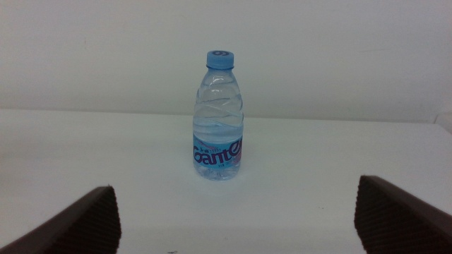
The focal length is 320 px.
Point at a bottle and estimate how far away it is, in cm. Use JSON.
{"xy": [219, 113], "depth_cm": 38.8}
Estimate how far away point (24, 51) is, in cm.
59.9
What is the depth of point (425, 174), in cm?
49.1
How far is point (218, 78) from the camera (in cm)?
38.0
